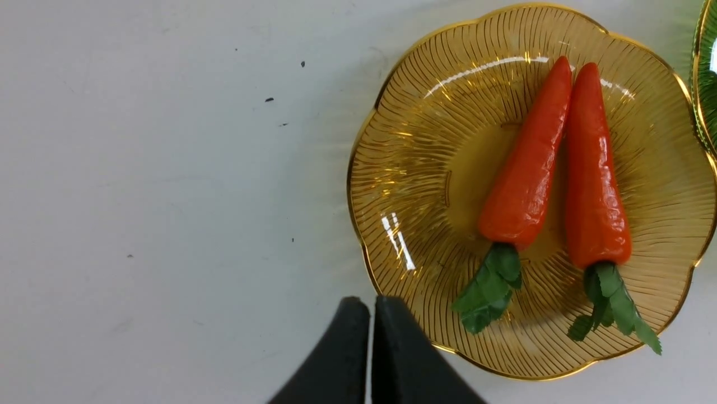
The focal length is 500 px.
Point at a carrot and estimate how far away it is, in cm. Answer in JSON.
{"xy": [511, 219], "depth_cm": 33.9}
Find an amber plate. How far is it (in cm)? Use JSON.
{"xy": [439, 129], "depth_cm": 37.3}
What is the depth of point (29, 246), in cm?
36.3
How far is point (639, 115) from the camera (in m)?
0.37
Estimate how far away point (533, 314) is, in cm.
36.9
